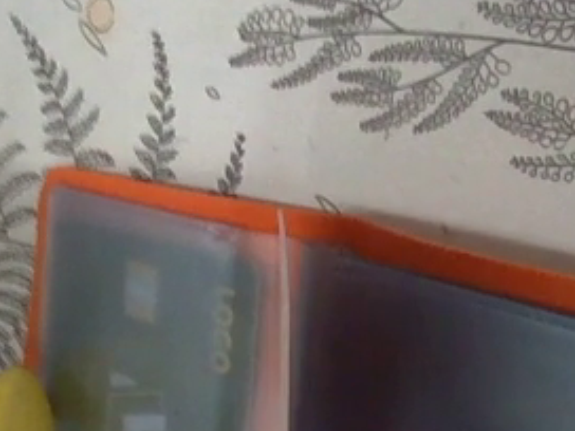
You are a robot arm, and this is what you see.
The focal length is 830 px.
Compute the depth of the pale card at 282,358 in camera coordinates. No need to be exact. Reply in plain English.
The depth is 5 inches.
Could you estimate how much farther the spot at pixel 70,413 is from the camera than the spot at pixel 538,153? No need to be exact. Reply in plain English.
2 inches behind.
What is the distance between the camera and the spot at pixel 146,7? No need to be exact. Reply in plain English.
Depth: 6 inches.
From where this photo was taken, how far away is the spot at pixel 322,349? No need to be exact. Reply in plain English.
Its depth is about 5 inches.
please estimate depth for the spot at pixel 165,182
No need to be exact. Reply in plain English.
It's 6 inches away.
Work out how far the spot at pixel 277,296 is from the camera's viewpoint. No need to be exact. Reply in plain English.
Estimated at 5 inches.
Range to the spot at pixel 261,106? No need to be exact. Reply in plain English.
Roughly 6 inches from the viewpoint.
